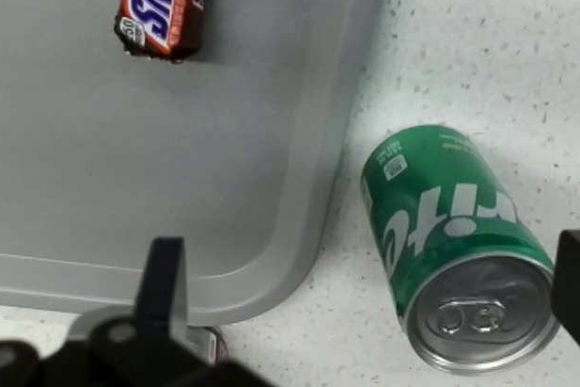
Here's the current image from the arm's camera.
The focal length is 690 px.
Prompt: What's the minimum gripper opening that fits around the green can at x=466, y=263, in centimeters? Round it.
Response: 5 cm or so.

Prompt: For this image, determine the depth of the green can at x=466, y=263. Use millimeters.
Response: The green can at x=466, y=263 sits about 228 mm away.

